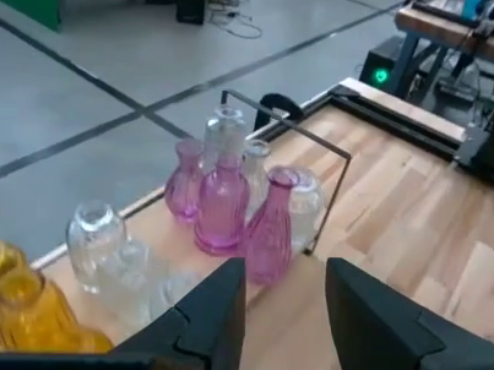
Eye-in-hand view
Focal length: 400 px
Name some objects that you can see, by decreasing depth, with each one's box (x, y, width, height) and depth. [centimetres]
clear glass vase: [201, 105, 47, 69], 50.2 cm
pink glass vase: [164, 138, 39, 85], 49.7 cm
clear glass vase: [243, 140, 28, 81], 49.0 cm
clear glass vase: [289, 167, 37, 87], 47.5 cm
pink glass vase: [243, 167, 55, 117], 45.5 cm
pink glass vase: [195, 156, 55, 100], 45.4 cm
clear glass vase: [66, 201, 84, 124], 40.3 cm

